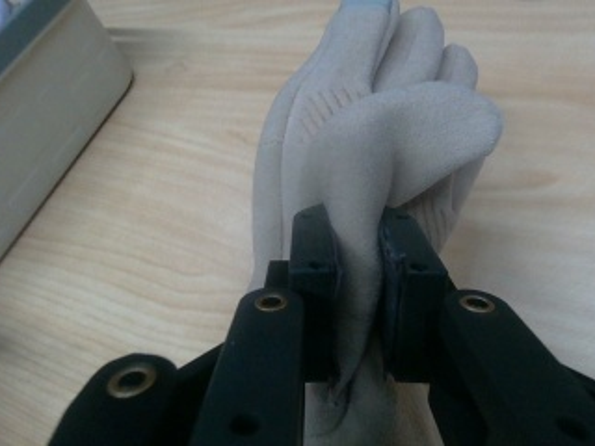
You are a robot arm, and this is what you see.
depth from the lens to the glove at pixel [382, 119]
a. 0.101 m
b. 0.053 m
a. 0.101 m
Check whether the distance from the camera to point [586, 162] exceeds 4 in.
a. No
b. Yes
b. Yes
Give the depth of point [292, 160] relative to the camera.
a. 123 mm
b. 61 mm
a. 123 mm
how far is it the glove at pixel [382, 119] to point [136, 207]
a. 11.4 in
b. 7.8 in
b. 7.8 in
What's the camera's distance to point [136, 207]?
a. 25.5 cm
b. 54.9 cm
a. 25.5 cm
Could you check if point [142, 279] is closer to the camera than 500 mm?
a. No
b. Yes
b. Yes
